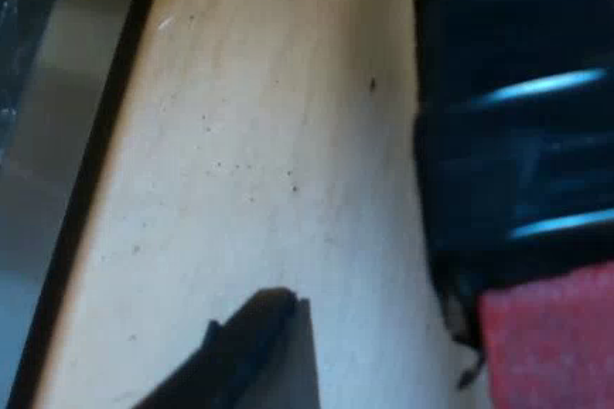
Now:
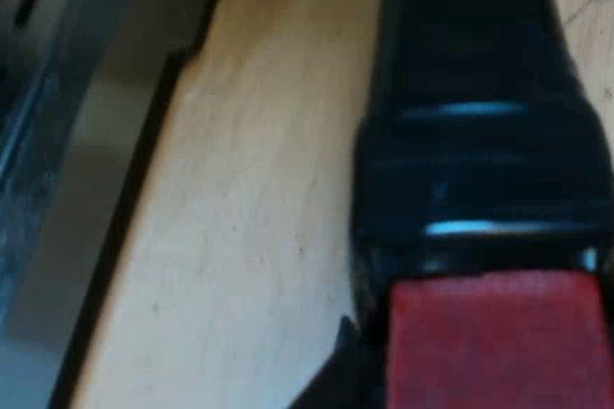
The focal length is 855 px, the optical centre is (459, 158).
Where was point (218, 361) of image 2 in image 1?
[206, 310]
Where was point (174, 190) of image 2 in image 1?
[152, 124]
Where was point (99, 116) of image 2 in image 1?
[66, 41]
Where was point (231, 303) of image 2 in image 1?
[218, 247]
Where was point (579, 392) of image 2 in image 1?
on the gripper
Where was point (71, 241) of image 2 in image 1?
[39, 180]
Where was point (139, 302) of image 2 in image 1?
[117, 246]
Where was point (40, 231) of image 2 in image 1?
[3, 169]
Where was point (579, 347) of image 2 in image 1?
on the gripper
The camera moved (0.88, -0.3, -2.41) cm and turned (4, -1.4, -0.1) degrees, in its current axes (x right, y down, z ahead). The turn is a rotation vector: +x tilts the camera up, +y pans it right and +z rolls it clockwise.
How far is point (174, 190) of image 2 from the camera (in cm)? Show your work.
Same point in image 1: (152, 124)
Lens distortion: small
With the camera's turn undone = (152, 124) rotated by (-4, 1.4, 0.1) degrees = (176, 183)
Parallax in y = 183 - 190 = -7 px, too small to triangulate
Depth by eye ≈ 30.4 cm
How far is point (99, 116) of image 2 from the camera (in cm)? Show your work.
Same point in image 1: (66, 41)
Lens distortion: small
With the camera's turn undone = (66, 41) rotated by (-4, 1.4, 0.1) degrees = (94, 102)
Parallax in y = 102 - 116 = -14 px
Pixels from centre = 102 - 158 = -56 px
Depth = (focal length · move down - pixels from centre · move ahead) / parallax = (855 · (-0.3) - (-56) · (-2.41)) / (-14) = (-256.5 - 134.96) / (-14) = -391.46 / (-14) = 28.0 cm
